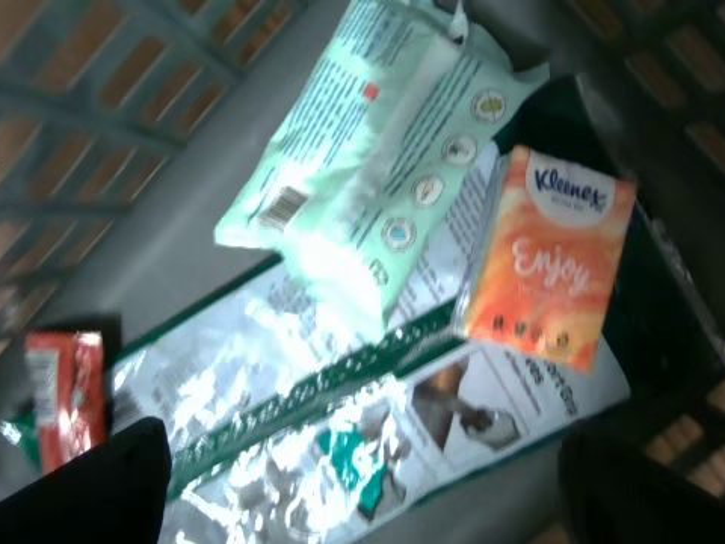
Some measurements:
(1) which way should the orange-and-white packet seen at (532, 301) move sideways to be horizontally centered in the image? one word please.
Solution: Left.
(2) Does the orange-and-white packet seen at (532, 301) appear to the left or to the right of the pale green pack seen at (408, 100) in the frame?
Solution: Right.
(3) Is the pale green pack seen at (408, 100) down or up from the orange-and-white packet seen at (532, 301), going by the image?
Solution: Up.
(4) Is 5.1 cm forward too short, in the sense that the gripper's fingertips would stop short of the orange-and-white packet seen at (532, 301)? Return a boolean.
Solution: True
